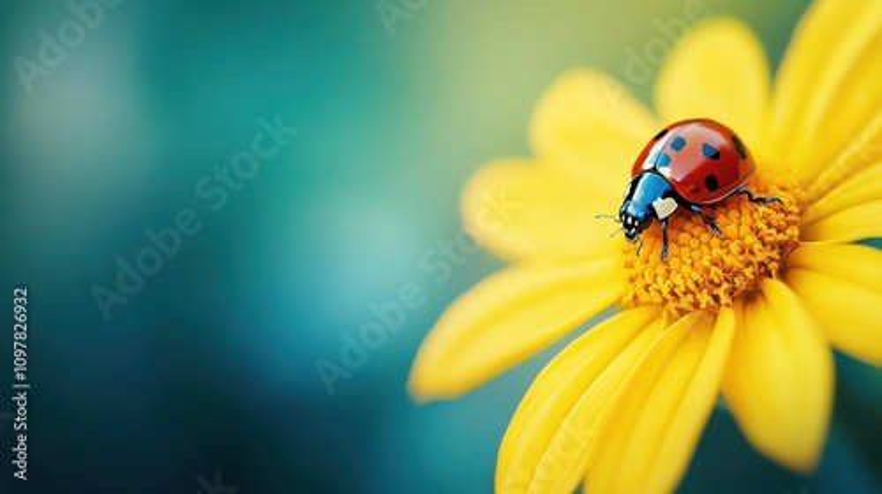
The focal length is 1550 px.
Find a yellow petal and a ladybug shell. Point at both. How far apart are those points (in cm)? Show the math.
Yellow petal: pixel (510, 321), depth ~ 7.6 cm
Ladybug shell: pixel (697, 159), depth ~ 7.1 cm
Difference across the image ~ 1.1 cm
Depth difference = 7.6 - 7.1 = 0.5 cm
Total distance = sqrt(difference across the image**2 + depth difference**2) = sqrt(1.1**2 + 0.5**2) = 1.2 cm
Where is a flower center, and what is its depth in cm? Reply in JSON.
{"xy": [713, 254], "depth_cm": 6.9}
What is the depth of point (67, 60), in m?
0.084
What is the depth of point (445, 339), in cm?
7.8
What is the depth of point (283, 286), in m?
0.081
